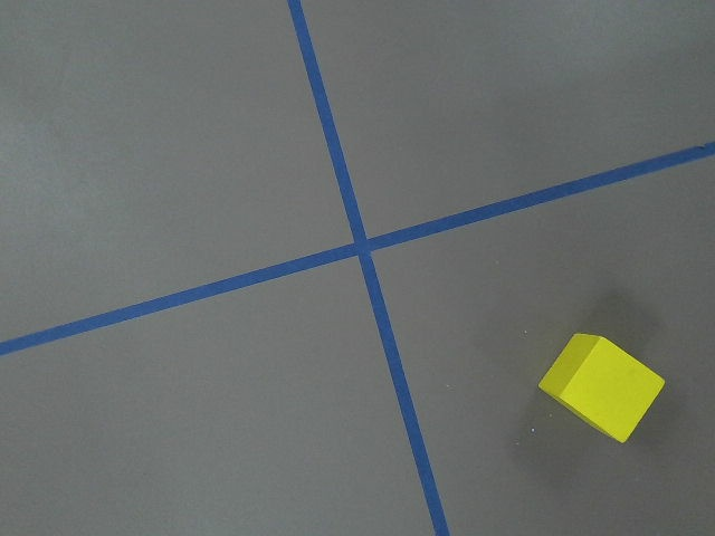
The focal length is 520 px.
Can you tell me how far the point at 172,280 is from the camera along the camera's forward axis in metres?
0.402

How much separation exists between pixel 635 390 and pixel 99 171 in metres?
0.419

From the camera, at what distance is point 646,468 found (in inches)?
14.69

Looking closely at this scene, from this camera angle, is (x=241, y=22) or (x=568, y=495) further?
(x=241, y=22)

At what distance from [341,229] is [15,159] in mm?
271

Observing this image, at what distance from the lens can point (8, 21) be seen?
1.400ft

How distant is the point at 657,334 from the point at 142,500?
0.403 meters

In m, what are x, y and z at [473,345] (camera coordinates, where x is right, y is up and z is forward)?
(0.086, -0.056, 0.386)

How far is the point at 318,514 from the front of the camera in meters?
0.383

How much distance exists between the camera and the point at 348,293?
39.4cm

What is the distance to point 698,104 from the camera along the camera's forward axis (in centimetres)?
39.1

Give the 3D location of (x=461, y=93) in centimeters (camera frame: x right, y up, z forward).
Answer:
(8.1, 13.7, 40.2)

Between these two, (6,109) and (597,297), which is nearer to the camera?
(597,297)

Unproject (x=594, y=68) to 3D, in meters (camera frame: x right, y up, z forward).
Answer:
(0.183, 0.155, 0.398)

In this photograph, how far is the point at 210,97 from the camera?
1.352 ft

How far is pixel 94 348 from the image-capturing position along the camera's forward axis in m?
0.401

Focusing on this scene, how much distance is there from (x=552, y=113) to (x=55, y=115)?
394 millimetres

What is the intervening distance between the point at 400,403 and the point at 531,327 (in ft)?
0.368

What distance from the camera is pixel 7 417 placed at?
401 mm

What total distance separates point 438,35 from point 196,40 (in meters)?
0.194
